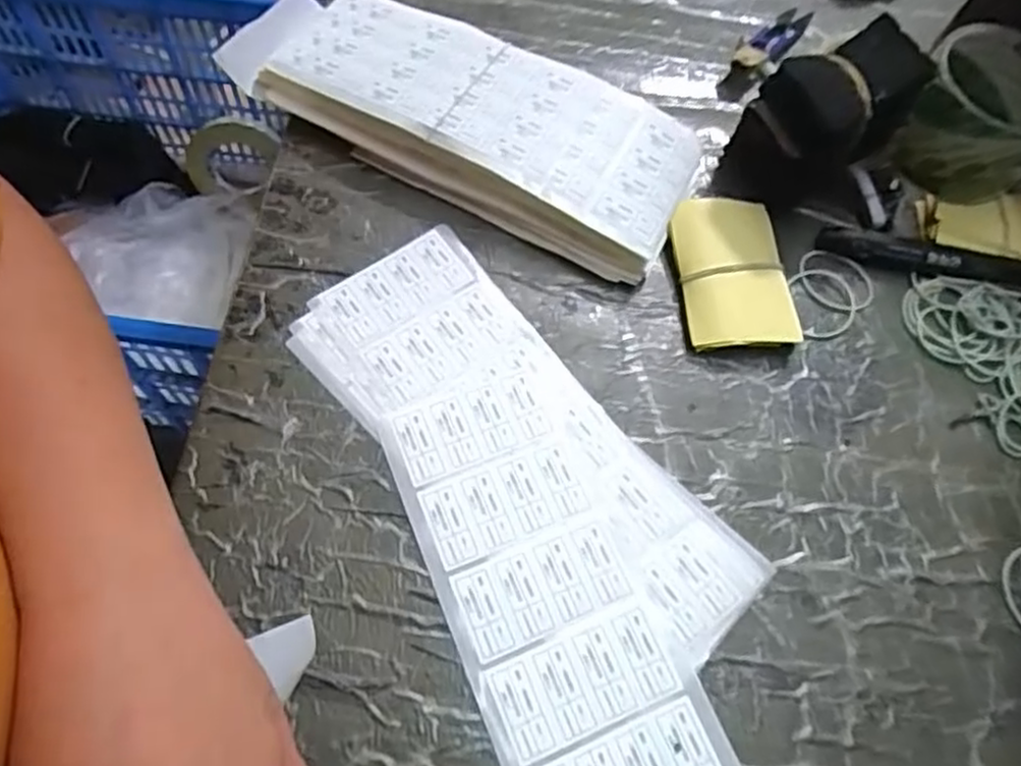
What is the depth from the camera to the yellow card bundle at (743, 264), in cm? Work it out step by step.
Edges: (727, 198), (727, 349)
True size across the line of sight ≈ 8.8 cm
Size in the image = 349 − 198 = 151 px
Focal length ≈ 750 px
Depth = focal length × true size / size in the image = 750 × 8.8 / 151 = 43.7 cm
